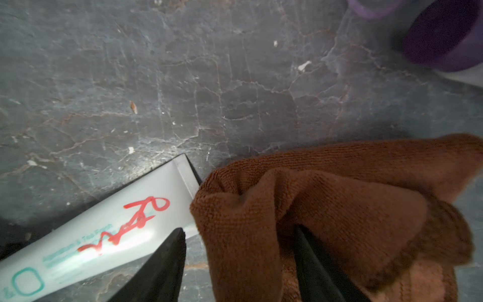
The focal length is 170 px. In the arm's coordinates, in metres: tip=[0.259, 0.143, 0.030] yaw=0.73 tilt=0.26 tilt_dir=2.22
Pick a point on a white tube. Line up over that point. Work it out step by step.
White tube: pixel (121, 230)
Where the gripper would land: (239, 244)
Error right in the image ≈ -0.072 m
Error up in the image ≈ 0.002 m
Image right, in the arm's axes = (cos(yaw), sin(yaw)) = (cos(0.73), sin(0.73)) = (0.745, 0.667)
Image up, in the arm's axes = (-sin(yaw), cos(yaw)) = (-0.667, 0.745)
Move = error right × image right + error up × image up = -0.072 × (0.745, 0.667) + 0.002 × (-0.667, 0.745) = (-0.055, -0.047) m
Target = tip + move = (0.259, 0.143) + (-0.055, -0.047) = (0.204, 0.096) m
Length of the move = √((-0.055)² + (-0.047)²) = 0.072 m
Lined up before moving (within 0.02 m)? 0.072 ≥ 0.02, so no
